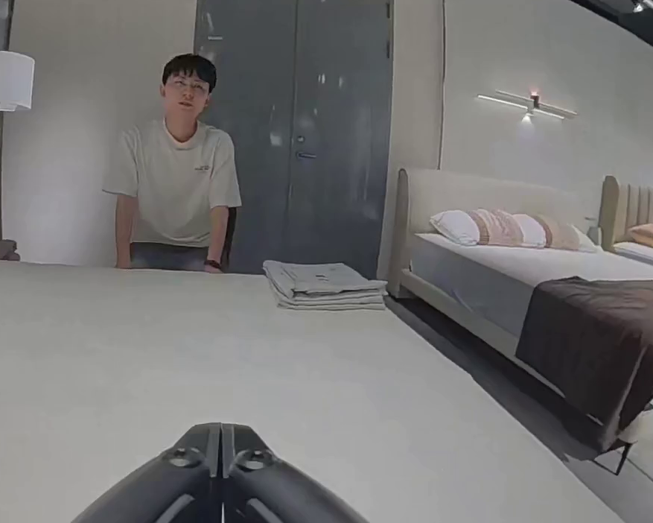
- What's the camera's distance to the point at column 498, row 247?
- It's about 264.2 cm away.
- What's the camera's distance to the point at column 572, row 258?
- It's about 248.2 cm away.
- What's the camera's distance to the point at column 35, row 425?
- It's about 43.3 cm away.
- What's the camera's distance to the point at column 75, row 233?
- It's about 248.6 cm away.
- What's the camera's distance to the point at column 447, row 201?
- It's about 299.4 cm away.
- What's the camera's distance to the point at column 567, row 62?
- It's about 333.6 cm away.
